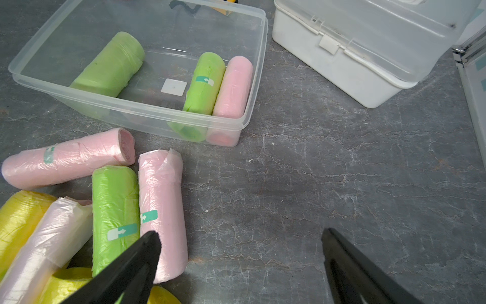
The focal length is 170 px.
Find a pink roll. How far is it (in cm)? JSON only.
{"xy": [43, 167], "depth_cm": 21.2}
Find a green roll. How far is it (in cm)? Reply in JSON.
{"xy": [115, 183], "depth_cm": 20.7}
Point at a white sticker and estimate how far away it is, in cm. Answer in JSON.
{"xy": [174, 87], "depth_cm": 31.8}
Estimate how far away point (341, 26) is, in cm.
26.6
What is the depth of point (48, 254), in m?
0.18
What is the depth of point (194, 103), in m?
0.25
